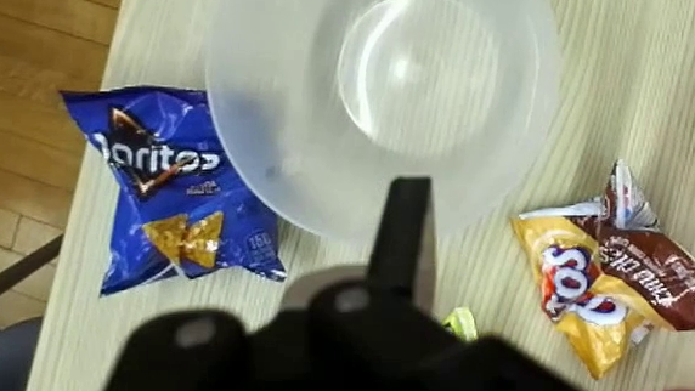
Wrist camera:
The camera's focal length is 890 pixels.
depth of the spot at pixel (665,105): 52.4 cm.
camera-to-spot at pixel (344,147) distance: 58.2 cm.
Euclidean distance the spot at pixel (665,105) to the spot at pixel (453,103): 13.3 cm.
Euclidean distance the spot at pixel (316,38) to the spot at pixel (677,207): 25.2 cm.
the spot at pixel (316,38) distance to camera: 57.8 cm.
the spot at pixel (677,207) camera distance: 52.6 cm.
